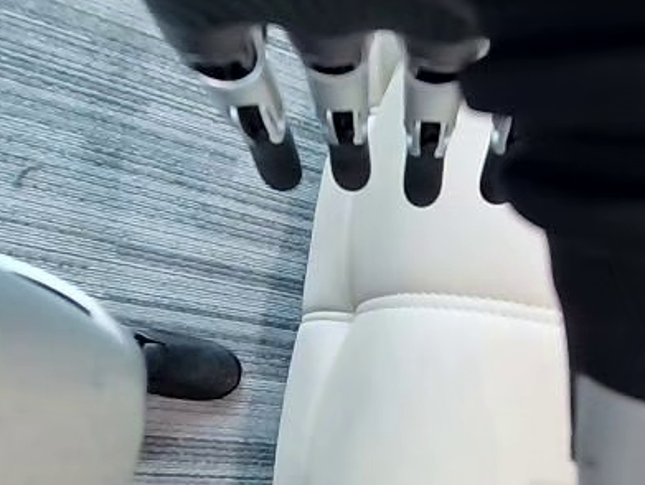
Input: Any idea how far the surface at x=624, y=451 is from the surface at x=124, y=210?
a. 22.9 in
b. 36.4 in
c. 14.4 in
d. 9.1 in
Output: a. 22.9 in
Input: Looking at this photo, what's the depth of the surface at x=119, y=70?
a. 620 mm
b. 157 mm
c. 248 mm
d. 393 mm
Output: a. 620 mm
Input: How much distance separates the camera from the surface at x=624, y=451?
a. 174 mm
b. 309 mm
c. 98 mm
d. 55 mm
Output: d. 55 mm
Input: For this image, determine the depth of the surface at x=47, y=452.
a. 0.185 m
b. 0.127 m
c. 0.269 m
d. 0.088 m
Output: a. 0.185 m
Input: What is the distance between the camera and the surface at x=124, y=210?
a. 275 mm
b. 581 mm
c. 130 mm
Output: b. 581 mm
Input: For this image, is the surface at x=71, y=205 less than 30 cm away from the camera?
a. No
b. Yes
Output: a. No
